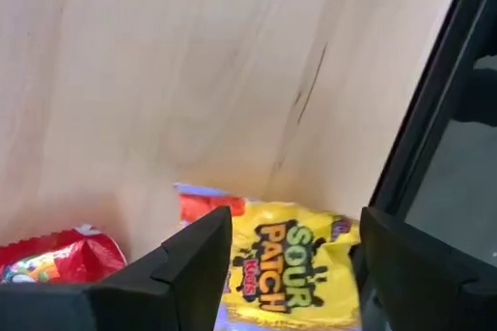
Prompt: Would denying that the black frame rail near (414, 166) is to the left of the red packet near (48, 261) be a mistake?
Response: no

Prompt: A tight bounding box around the black frame rail near (414, 166) must grow to also include the red packet near (48, 261). Which side edge has to be pushed outward, the left or right one?
Response: left

